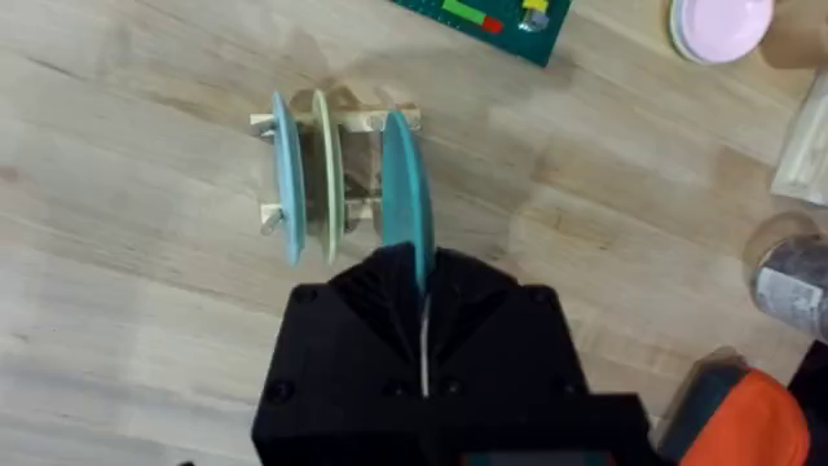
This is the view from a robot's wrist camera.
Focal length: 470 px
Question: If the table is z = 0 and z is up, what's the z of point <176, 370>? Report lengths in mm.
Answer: 0

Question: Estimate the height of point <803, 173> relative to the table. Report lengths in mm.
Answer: 18

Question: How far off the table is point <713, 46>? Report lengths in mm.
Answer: 16

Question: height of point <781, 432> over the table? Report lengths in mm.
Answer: 80

